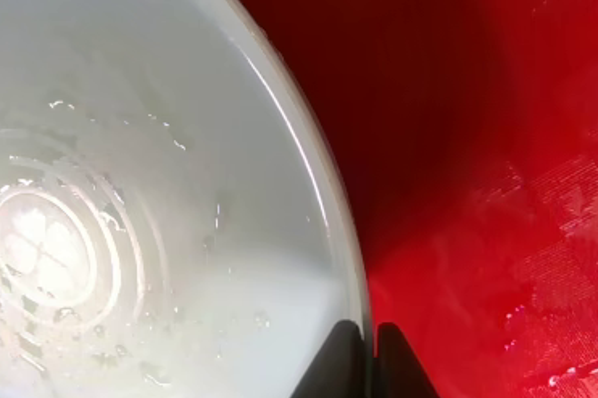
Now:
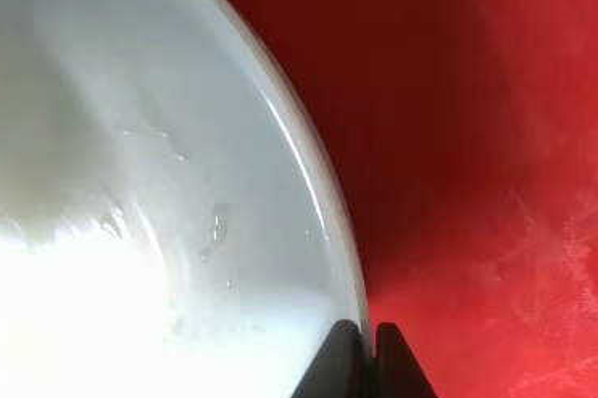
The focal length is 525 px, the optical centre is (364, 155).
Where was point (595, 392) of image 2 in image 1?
hidden
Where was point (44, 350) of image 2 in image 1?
out of view
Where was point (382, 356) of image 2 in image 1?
on the gripper
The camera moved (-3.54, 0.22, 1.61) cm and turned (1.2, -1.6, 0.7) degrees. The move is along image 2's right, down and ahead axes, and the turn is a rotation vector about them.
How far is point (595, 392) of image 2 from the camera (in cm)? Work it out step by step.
Match in image 1: hidden, so can't triangulate
Depth ≈ 9.8 cm
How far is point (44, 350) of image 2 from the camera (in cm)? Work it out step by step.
Match in image 1: out of view, so can't triangulate
Depth ≈ 14.1 cm
